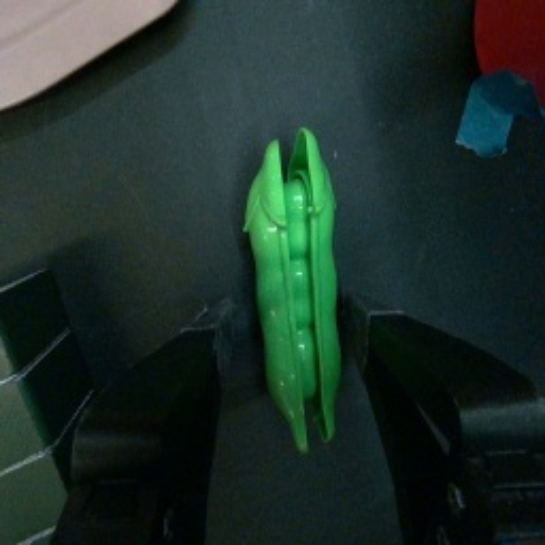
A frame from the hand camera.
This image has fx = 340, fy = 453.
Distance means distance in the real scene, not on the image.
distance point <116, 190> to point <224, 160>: 4.6 cm.
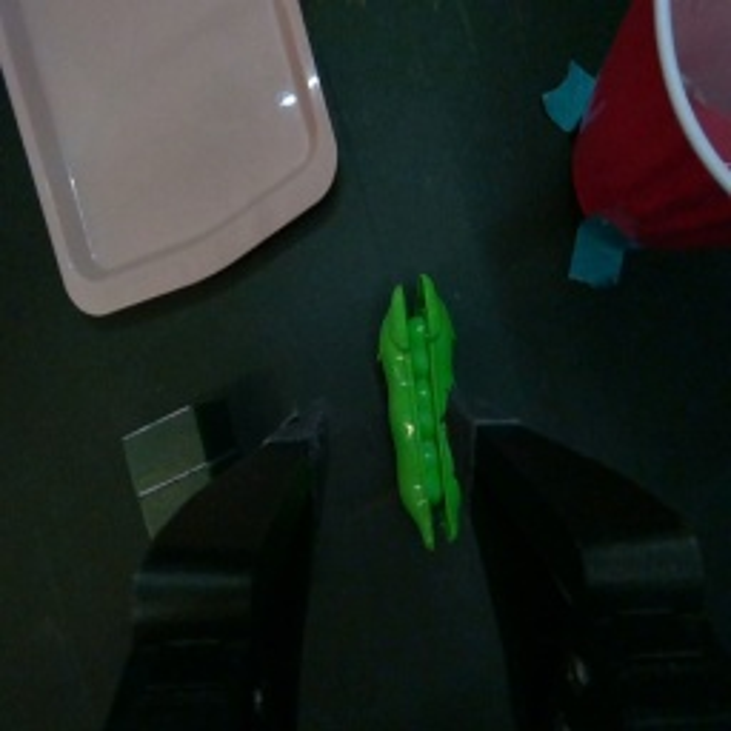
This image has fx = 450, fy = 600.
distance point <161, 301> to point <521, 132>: 19.6 cm.
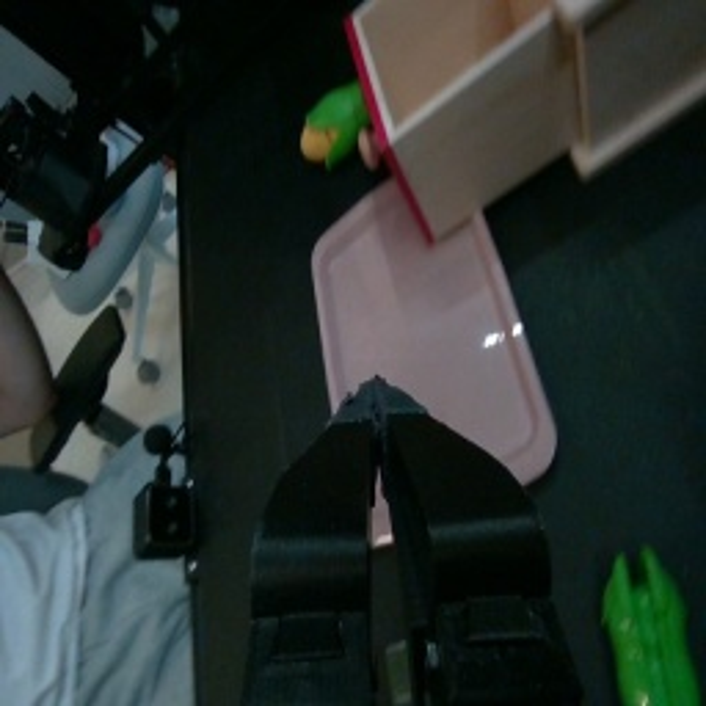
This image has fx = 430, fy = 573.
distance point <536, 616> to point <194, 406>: 40.8 cm.
